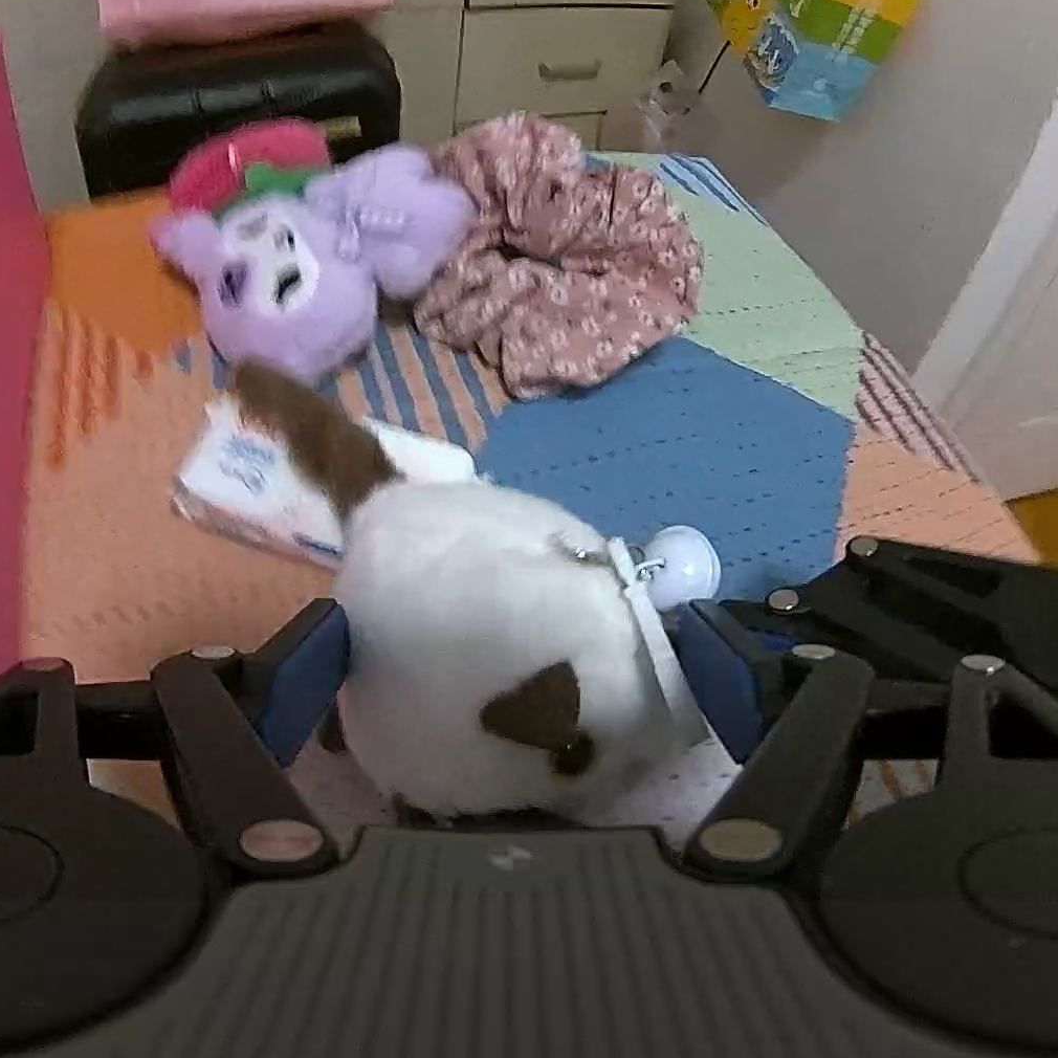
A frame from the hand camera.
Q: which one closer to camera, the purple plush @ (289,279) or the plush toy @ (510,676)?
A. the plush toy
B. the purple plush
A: A. the plush toy
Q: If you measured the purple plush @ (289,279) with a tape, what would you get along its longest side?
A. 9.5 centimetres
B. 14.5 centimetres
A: A. 9.5 centimetres
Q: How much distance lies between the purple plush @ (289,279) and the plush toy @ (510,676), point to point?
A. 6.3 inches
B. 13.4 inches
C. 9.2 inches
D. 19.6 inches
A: A. 6.3 inches
